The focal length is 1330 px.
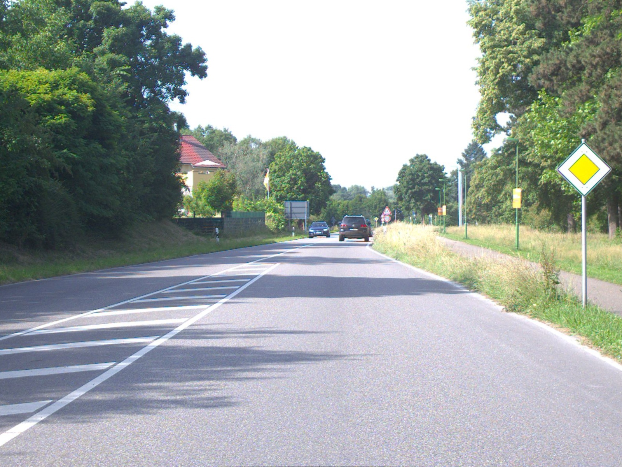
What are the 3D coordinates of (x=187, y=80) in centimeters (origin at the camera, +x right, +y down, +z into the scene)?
(-613, -753, 6603)

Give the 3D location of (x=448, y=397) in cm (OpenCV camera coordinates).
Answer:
(119, 141, 1160)

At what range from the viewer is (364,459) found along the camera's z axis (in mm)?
8567

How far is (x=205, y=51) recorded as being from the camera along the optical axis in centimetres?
6736

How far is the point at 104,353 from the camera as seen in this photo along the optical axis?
49.6ft

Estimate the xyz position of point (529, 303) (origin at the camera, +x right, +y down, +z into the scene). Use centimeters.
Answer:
(358, 114, 2184)

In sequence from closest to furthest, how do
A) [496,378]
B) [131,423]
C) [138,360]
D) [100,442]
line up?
[100,442] → [131,423] → [496,378] → [138,360]

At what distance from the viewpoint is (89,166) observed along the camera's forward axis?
5026 cm

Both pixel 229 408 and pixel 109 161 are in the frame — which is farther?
pixel 109 161

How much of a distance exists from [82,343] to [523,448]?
804 centimetres

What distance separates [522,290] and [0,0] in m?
26.4

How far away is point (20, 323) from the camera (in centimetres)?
1954

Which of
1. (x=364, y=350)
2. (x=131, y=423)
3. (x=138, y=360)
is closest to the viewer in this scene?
(x=131, y=423)

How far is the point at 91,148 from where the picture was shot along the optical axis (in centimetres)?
4940

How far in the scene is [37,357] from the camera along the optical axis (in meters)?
14.6

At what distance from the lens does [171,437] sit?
9.31 meters

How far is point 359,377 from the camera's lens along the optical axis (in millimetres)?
12978

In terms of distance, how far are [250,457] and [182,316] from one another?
12.0 meters

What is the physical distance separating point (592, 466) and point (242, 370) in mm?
5588

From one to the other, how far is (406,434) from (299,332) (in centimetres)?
815

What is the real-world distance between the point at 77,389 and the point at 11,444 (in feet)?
9.65

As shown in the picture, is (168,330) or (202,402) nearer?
(202,402)

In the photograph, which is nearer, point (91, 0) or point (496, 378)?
point (496, 378)
